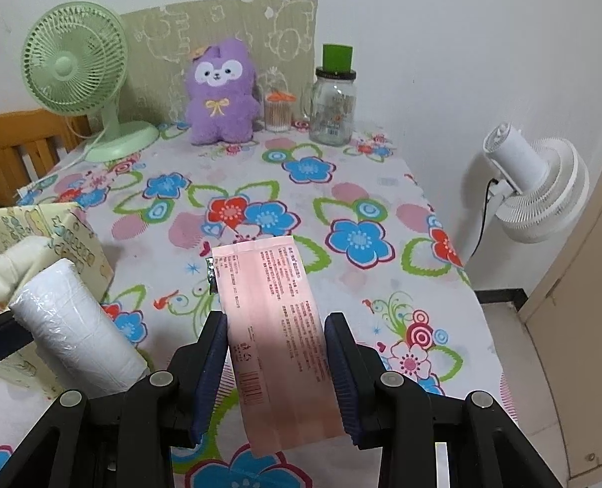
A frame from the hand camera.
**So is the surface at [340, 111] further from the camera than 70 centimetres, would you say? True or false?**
false

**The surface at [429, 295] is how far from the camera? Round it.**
30 centimetres or so.

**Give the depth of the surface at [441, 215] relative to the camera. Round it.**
It's about 84 centimetres away.

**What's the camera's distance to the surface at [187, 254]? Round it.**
Roughly 32 centimetres.

